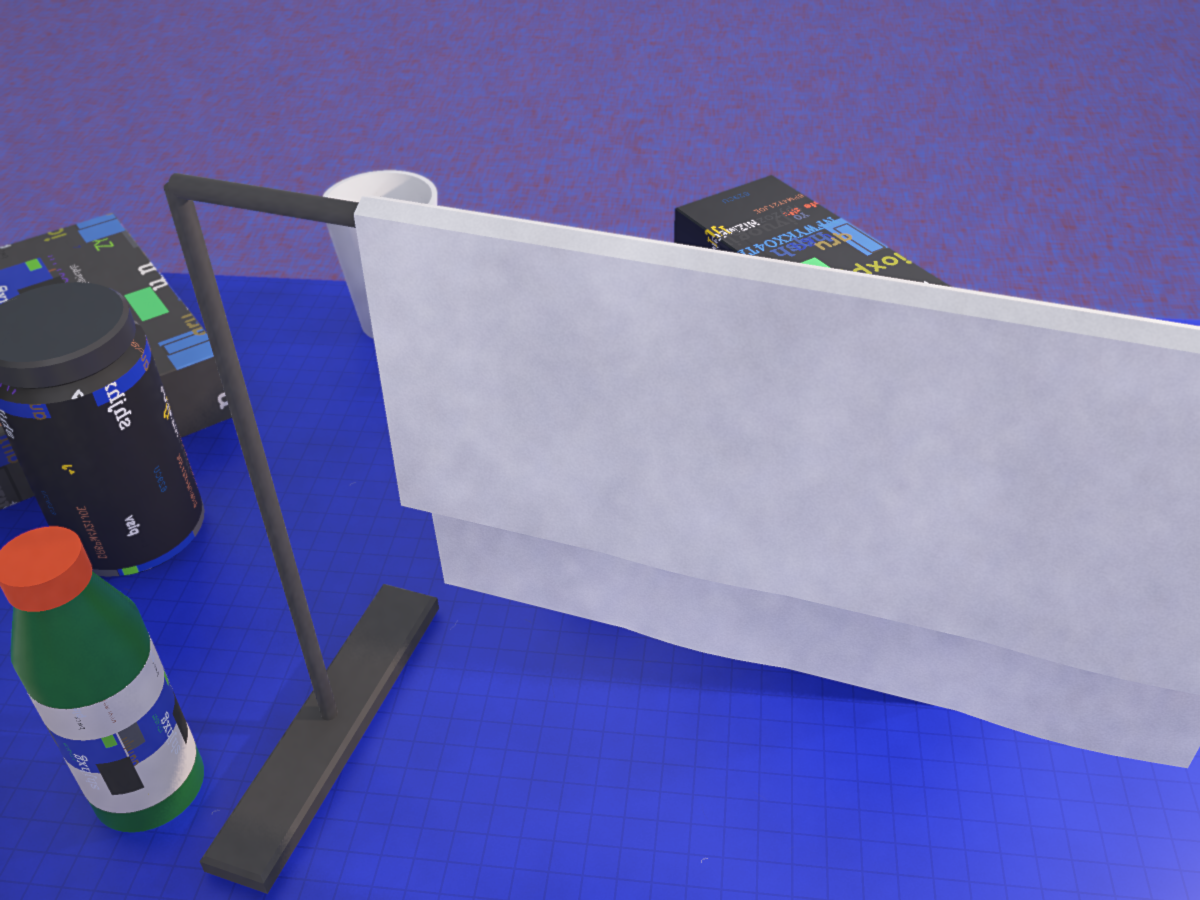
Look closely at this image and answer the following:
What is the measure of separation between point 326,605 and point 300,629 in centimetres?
10.9

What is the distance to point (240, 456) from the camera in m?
0.68

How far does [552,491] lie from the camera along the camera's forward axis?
368 millimetres

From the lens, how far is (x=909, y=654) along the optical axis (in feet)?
1.27

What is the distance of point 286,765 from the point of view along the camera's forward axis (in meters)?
0.50

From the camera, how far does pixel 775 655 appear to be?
41.0cm

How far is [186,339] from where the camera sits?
0.69 meters

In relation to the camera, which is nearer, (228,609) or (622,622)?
(622,622)

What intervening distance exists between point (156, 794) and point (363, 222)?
0.28 metres

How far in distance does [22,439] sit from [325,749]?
205mm

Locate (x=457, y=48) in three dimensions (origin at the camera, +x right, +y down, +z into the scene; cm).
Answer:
(-36.5, -102.8, 298.5)

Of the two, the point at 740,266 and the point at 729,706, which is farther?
the point at 729,706

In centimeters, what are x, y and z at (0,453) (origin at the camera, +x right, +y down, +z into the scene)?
(-32.4, 0.2, 63.0)

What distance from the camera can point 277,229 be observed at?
2.31m

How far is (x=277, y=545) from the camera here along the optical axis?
448 millimetres

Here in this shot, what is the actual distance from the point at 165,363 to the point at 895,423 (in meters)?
0.49

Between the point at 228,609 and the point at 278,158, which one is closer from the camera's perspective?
the point at 228,609

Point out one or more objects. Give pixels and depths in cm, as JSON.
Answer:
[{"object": "jar", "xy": [95, 426], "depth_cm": 54.1}]
